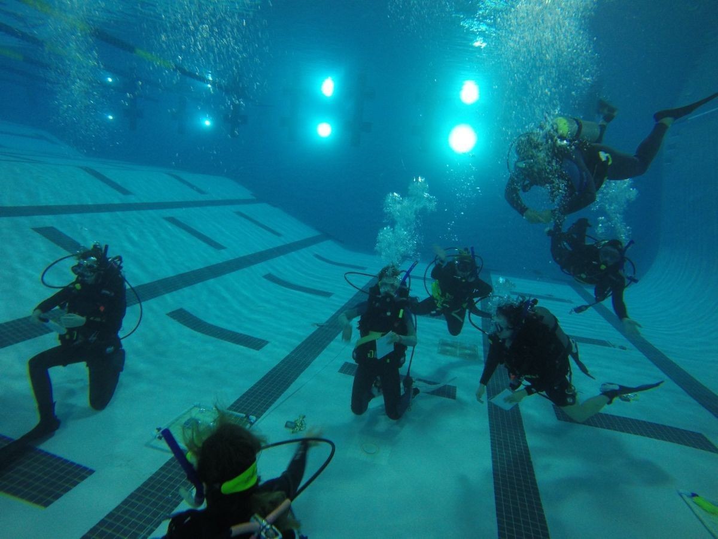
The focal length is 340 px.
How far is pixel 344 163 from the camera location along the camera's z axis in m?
19.6

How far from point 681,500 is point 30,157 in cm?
1965

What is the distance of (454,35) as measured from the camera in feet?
51.7

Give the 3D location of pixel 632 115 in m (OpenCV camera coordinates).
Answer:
(12.52, -7.05, 15.77)

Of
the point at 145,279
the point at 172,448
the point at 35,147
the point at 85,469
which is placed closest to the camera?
the point at 172,448

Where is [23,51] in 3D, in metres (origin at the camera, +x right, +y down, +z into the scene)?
(-24.75, -16.10, 25.45)

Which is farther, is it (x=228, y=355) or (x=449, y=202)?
(x=449, y=202)

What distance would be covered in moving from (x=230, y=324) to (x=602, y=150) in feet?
22.6

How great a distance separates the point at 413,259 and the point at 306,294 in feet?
32.9

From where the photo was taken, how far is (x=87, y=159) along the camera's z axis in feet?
62.2

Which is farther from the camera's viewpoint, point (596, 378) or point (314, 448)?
point (596, 378)

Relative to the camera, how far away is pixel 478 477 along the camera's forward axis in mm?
3566

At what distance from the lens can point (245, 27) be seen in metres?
19.3

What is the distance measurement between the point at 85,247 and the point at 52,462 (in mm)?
5687

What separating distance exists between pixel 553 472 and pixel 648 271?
14.3 meters

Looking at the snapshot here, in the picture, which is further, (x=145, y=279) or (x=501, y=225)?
(x=501, y=225)

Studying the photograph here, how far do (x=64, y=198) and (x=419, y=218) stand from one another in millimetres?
14839

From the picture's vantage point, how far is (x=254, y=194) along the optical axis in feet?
65.0

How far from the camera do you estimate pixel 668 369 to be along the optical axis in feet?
21.7

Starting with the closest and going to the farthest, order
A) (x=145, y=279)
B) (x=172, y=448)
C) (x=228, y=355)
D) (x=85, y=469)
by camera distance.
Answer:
(x=172, y=448) → (x=85, y=469) → (x=228, y=355) → (x=145, y=279)

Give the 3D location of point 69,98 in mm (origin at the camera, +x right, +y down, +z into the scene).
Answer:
(-24761, -14621, 29516)

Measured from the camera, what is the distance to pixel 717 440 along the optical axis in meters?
4.38

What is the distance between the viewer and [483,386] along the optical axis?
397 centimetres
